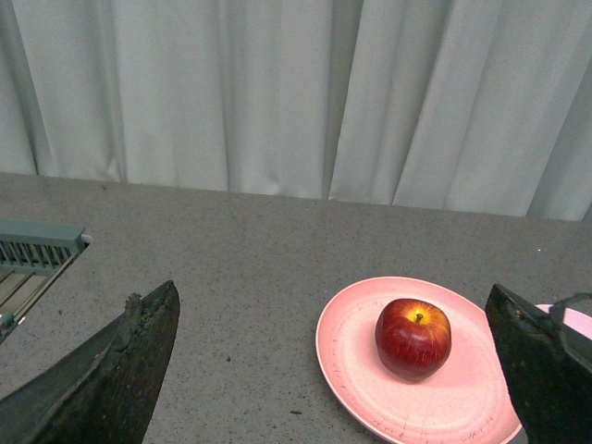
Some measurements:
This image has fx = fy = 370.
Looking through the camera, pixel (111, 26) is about 59.3 centimetres away.
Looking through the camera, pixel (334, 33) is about 58.2 centimetres away.
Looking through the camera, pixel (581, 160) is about 66.7 centimetres away.
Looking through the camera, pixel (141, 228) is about 61.3 centimetres away.
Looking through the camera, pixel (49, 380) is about 6.4 centimetres away.
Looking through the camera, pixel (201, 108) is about 65.2 centimetres away.
